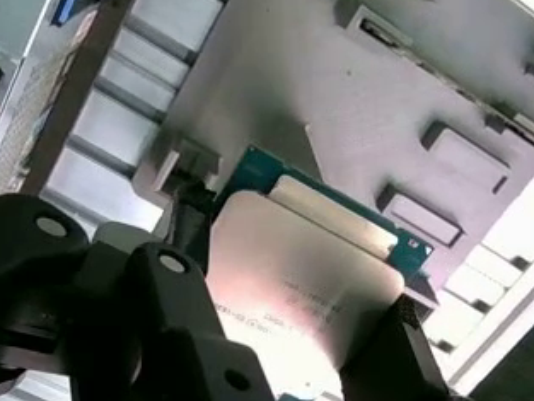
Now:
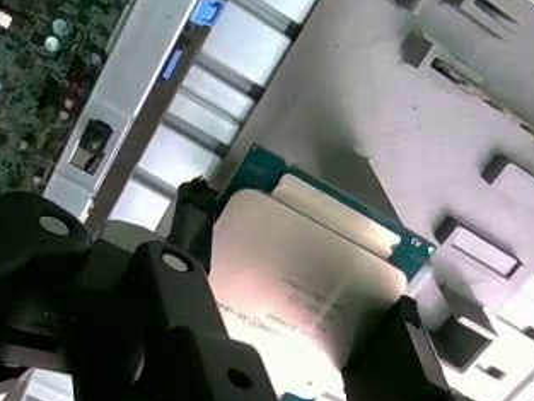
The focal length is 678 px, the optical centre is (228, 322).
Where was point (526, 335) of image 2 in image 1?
[474, 308]
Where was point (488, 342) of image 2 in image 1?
[430, 311]
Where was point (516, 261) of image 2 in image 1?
[458, 230]
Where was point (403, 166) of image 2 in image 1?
[340, 132]
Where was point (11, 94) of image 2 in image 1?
out of view
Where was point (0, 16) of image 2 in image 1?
out of view
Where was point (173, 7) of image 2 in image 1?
out of view
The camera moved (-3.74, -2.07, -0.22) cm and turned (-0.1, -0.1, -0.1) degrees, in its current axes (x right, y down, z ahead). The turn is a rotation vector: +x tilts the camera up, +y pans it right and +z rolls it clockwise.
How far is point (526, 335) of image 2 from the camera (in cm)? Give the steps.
In image 1: (474, 308)
Lens distortion: small
With the camera's turn undone = (474, 308) rotated by (0.1, 0.1, 0.1) degrees = (475, 307)
Shift in x = 475 - 526 = -51 px
Pixels from centre = 475 - 228 = 247 px
Depth = (focal length * move right - pixels from centre * move ahead) / shift = (678 * (-3.74) - 247 * (-0.22)) / (-51) = (-2535.72 - (-54.34)) / (-51) = -2481.38 / (-51) = 48.7 cm
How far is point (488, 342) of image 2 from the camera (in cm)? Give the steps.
In image 1: (430, 311)
Lens distortion: small
With the camera's turn undone = (430, 311) rotated by (0.1, 0.1, 0.1) degrees = (431, 310)
Shift in x = 431 - 488 = -57 px
Pixels from centre = 431 - 228 = 203 px
Depth = (focal length * move right - pixels from centre * move ahead) / shift = (678 * (-3.74) - 203 * (-0.22)) / (-57) = (-2535.72 - (-44.66)) / (-57) = -2491.06 / (-57) = 43.7 cm
